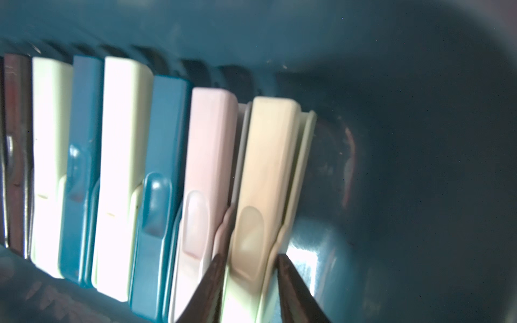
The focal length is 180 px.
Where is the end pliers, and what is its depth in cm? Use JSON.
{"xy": [265, 173], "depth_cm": 8.6}
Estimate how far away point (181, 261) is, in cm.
10.4
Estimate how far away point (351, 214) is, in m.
0.113
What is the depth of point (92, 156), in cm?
11.3
